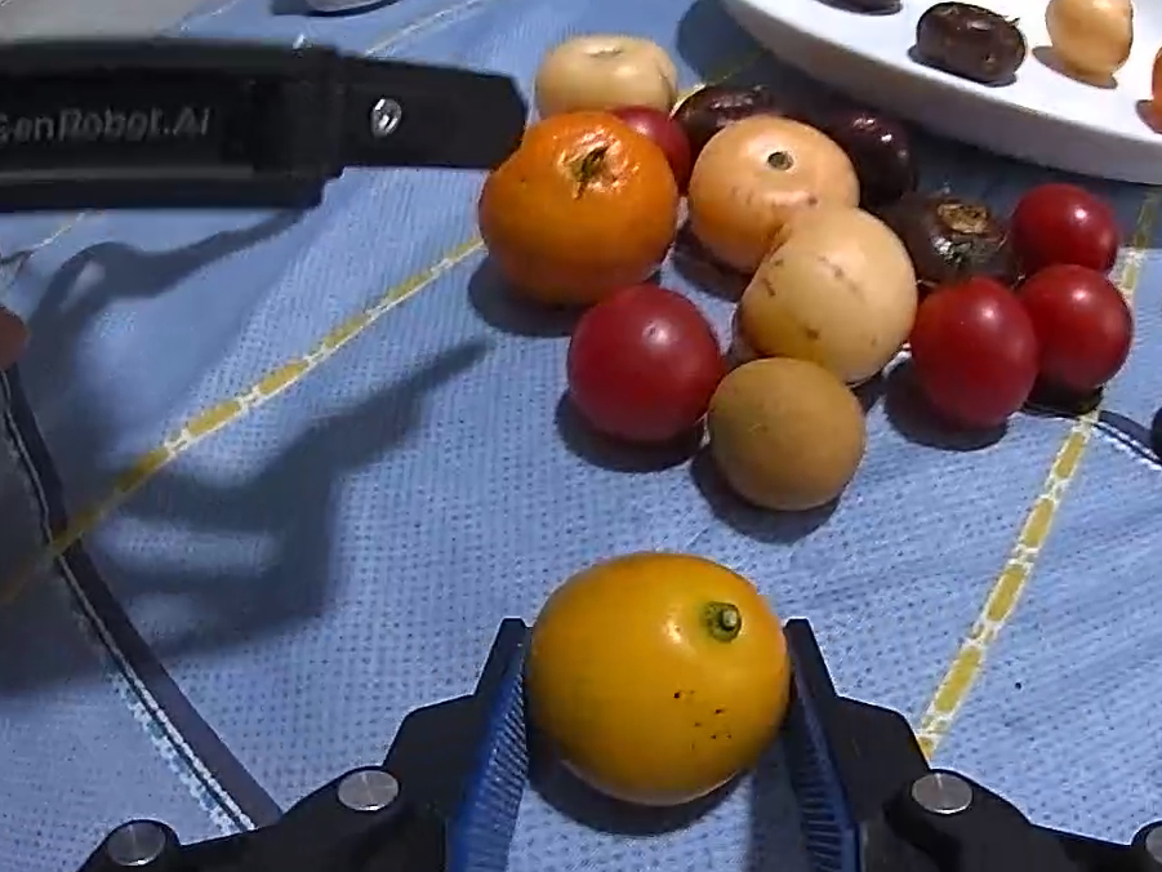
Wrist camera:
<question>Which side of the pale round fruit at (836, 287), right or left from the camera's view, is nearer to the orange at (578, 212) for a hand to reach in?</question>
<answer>Left.</answer>
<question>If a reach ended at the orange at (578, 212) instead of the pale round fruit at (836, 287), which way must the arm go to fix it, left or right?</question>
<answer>Right.</answer>
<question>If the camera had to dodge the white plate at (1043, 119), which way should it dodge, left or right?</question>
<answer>Left.</answer>
